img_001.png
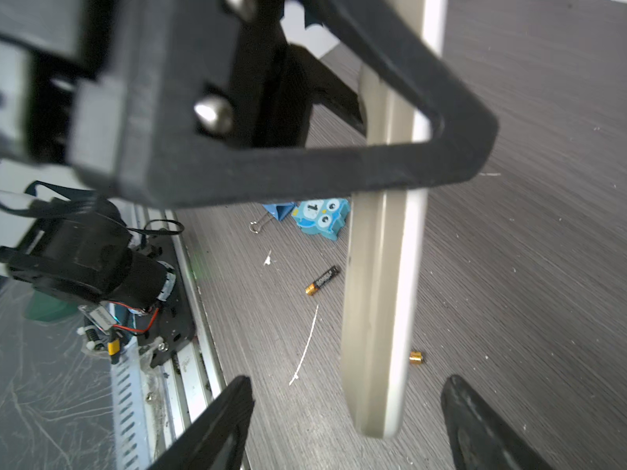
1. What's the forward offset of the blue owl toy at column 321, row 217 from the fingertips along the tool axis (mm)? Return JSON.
{"value_mm": 244}
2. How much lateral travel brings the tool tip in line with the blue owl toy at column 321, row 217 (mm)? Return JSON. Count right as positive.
{"right_mm": -31}
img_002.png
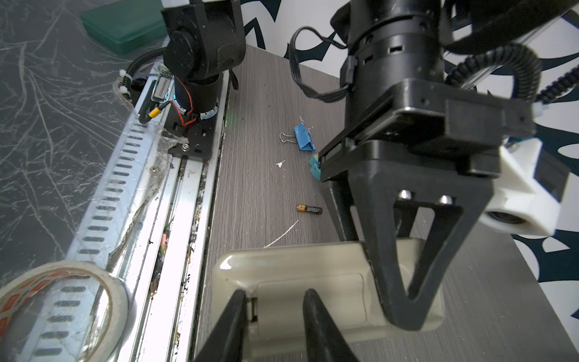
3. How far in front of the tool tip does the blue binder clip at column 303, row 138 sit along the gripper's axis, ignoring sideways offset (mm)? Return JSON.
{"value_mm": 317}
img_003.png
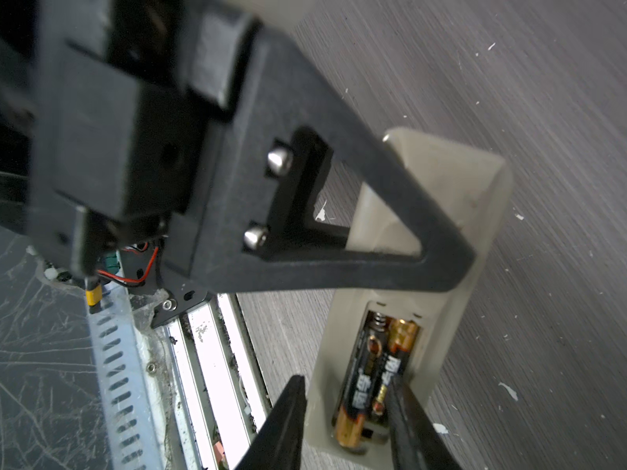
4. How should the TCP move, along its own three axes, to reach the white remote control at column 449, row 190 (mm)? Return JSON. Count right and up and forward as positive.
{"right_mm": 33, "up_mm": 63, "forward_mm": 18}
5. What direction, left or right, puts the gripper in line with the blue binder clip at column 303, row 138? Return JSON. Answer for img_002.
{"value": "right"}
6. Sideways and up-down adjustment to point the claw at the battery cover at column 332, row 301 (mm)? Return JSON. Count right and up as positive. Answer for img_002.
{"right_mm": 29, "up_mm": -8}
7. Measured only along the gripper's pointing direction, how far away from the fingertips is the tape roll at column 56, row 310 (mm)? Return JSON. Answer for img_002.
{"value_mm": 54}
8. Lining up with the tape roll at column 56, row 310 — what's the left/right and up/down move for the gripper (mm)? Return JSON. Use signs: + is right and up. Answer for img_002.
{"right_mm": -195, "up_mm": -89}
